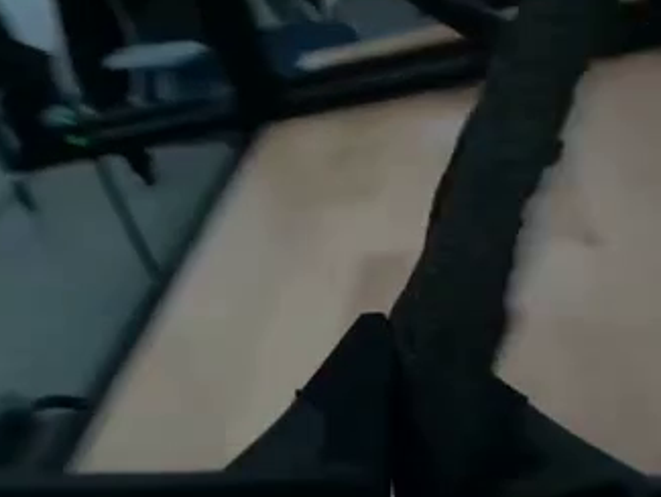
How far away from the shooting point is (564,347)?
0.920 feet

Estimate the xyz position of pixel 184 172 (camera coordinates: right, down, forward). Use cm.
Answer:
(-14.4, -7.5, 64.9)

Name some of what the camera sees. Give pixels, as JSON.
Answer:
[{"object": "bandage", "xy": [507, 145]}]

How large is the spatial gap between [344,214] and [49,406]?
0.667 feet

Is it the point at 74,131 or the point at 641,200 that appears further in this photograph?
the point at 74,131

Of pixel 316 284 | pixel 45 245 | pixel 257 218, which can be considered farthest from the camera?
pixel 45 245

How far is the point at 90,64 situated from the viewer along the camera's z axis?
1.72 meters

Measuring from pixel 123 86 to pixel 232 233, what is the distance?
1.46 metres

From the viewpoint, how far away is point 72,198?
2685 mm

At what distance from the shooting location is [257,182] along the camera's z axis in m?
0.50

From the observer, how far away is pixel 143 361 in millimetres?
355

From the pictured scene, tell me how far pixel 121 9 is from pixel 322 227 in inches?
60.31

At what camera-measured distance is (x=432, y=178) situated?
42.9 centimetres

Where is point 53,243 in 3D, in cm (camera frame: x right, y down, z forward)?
(-100.0, -1.8, 237.7)

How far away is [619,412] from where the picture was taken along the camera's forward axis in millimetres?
246

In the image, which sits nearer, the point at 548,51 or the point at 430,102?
the point at 548,51

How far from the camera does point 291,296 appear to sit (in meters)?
0.36

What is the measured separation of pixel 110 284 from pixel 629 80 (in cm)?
179.4
